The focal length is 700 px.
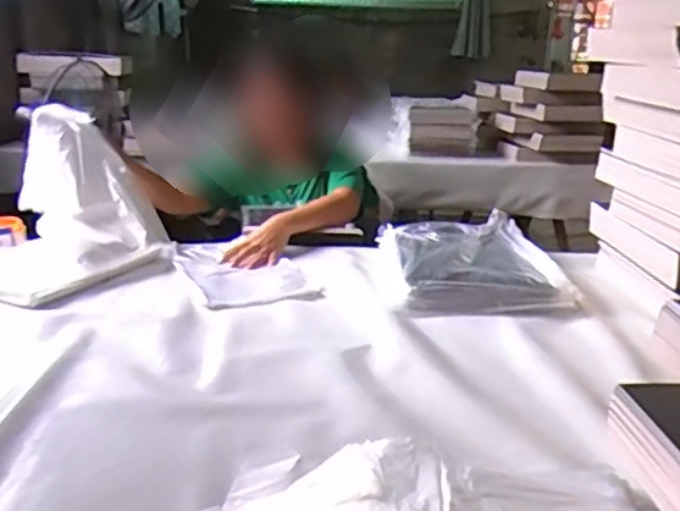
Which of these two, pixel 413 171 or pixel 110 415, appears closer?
pixel 110 415

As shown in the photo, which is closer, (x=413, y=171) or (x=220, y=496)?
(x=220, y=496)

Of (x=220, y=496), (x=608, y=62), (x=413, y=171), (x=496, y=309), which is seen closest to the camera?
(x=220, y=496)

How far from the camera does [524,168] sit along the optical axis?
255.6 cm

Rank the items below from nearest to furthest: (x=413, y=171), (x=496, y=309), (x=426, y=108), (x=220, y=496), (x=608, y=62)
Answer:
(x=220, y=496) → (x=496, y=309) → (x=608, y=62) → (x=413, y=171) → (x=426, y=108)

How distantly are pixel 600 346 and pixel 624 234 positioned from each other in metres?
0.33

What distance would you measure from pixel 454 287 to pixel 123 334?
1.715 ft

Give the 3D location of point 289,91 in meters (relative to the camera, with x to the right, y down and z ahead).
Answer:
(-0.125, -0.412, 1.755)

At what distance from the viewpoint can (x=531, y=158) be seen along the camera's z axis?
2596mm

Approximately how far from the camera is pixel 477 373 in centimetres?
95.5

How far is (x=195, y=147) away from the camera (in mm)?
1703

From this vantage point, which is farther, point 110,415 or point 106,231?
point 106,231

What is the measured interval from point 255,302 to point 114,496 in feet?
1.70

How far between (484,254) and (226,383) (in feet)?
1.86

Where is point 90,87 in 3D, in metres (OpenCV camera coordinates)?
(-0.756, -0.510, 2.126)

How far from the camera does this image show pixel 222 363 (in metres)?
0.95

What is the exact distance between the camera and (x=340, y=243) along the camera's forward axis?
4.707 feet

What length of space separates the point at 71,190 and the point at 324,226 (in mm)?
502

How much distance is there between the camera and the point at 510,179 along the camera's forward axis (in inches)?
101.14

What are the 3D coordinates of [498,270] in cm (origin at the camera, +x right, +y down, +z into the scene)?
(27.0, 2.6, 119.3)

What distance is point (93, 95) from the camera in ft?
7.04

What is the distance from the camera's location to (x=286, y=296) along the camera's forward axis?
1.21 m

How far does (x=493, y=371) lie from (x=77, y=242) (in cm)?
80.1
